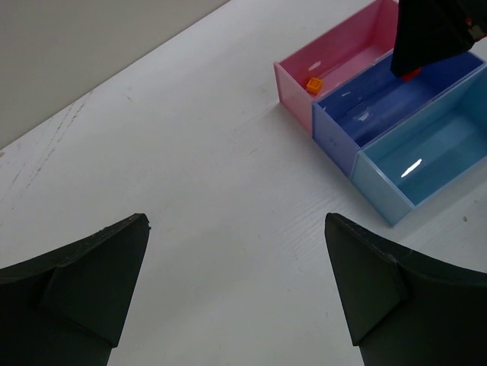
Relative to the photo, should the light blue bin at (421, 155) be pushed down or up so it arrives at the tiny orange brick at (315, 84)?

up

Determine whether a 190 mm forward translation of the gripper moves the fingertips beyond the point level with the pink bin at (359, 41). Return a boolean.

false

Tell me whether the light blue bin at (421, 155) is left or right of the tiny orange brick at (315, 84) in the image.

right

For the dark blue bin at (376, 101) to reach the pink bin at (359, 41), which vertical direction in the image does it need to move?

up

